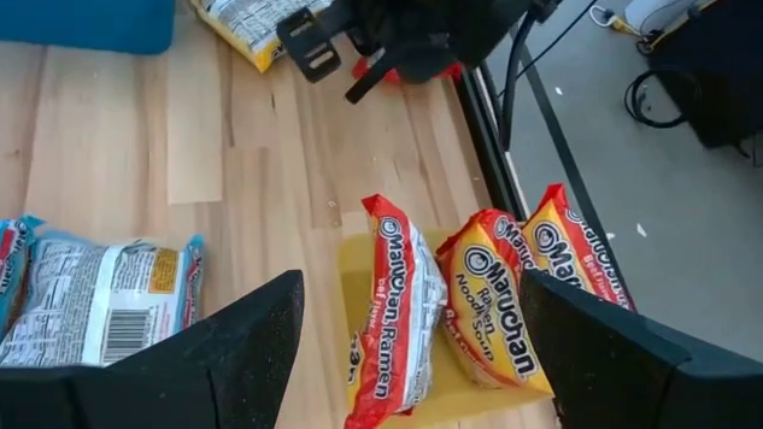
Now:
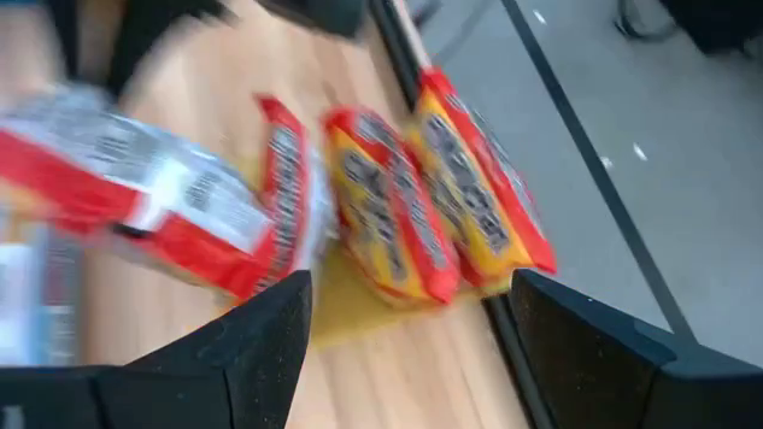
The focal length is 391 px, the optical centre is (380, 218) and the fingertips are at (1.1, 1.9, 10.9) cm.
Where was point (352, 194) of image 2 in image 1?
[469, 283]
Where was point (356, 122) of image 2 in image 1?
[496, 224]
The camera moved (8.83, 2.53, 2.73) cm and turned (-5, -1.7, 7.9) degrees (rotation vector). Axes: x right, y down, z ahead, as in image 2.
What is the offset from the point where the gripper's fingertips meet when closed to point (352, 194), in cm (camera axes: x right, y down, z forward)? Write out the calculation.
In image 1: (469, 283)
Lens distortion: small
Corrected for the turn = (469, 283) rotated by (5, 1.7, -7.9) degrees = (486, 235)
Disparity in x = 486 - 352 = 134 px
Pixels from centre = 486 - 380 = 106 px
Depth = (focal length * move right - pixels from centre * move ahead) / disparity = (391 * 8.83 - 106 * 2.73) / 134 = (3452.53 - 289.38) / 134 = 3163.15 / 134 = 23.6 cm
Right of the camera = (x - centre x) * depth / focal length = (352 - 380) * 23.6 / 391 = -1.7 cm
Down from the camera = (y - centre y) * depth / focal length = (194 - 218) * 23.6 / 391 = -1.4 cm
Offset = (right, down, depth) - fingertips = (-1.7, -1.4, 23.6) - (1.1, 1.9, 10.9) = (-2.8, -3.3, 12.7) cm
Is that point where the fingertips would close? no
